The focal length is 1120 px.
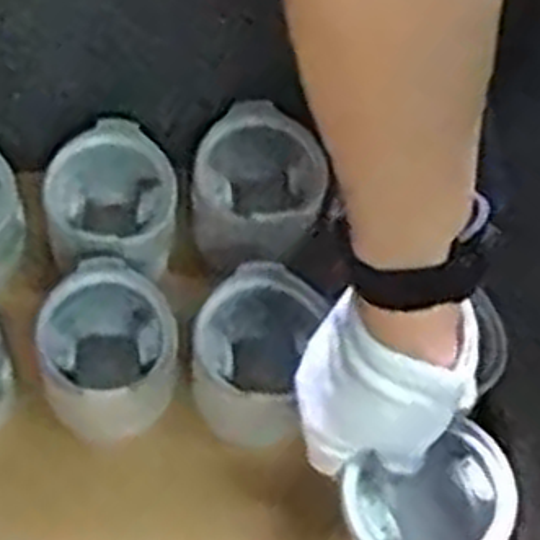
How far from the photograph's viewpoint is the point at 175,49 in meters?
0.744

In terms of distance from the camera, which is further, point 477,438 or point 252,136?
point 252,136

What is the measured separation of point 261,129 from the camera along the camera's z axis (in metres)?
0.742

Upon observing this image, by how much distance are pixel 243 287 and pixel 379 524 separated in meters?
0.166

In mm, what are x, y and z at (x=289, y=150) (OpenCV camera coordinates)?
(13, -79, 748)

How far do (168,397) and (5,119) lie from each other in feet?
0.685

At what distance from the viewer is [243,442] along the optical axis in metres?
0.718

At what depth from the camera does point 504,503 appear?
575mm

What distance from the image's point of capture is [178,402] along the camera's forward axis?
0.722 metres

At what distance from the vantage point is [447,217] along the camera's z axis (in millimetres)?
458

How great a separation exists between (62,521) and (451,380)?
0.301 metres

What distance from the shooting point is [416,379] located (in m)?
0.508

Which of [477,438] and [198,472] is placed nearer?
[477,438]

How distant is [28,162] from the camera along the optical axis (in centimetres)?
75.1

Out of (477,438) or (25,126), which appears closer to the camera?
(477,438)

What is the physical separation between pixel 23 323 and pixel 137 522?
15.1 centimetres

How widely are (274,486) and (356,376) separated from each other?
20.5 cm

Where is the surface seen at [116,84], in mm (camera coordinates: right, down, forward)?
(-101, -123, 733)

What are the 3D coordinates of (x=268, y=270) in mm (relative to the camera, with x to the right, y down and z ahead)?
(-2, 0, 683)

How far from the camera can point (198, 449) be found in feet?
2.347

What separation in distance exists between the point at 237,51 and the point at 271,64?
0.032 m
